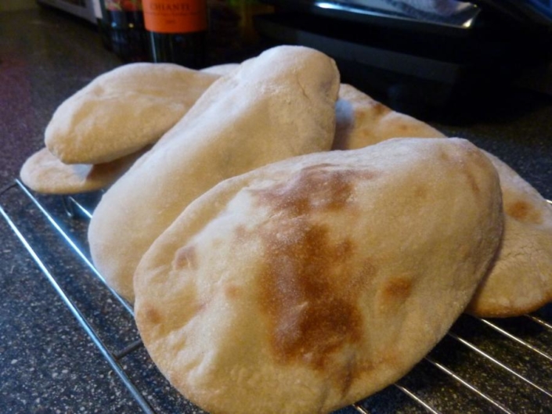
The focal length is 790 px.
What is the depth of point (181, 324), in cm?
33.5
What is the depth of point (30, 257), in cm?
46.1
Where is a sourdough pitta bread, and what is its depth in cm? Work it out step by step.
Location: (215, 149)
Edges: (91, 250), (328, 58)
Size in pixels = √((328 - 91)² + (250 - 58)²) = 305 px
Real size ≈ 15.5 cm
Depth = focal length × real size / size in pixels = 790 × 15.5 / 305 = 40.1 cm
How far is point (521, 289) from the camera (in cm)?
37.1
